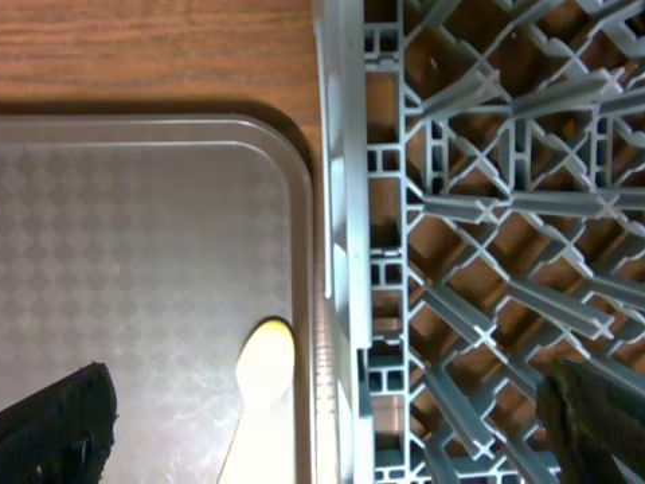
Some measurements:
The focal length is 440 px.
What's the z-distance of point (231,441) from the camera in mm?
284 mm
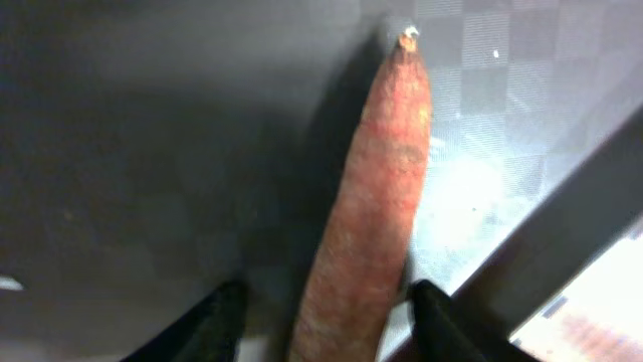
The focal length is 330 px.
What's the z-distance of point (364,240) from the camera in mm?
74 mm
